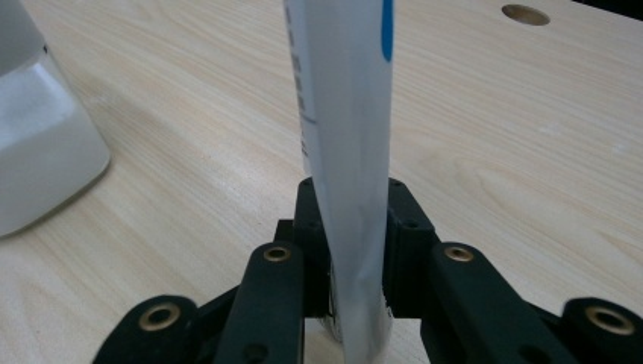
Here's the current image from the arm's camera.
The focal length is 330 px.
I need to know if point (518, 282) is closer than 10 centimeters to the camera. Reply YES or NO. NO
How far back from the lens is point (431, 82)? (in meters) 0.251
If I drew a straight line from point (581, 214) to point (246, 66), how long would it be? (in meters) 0.236
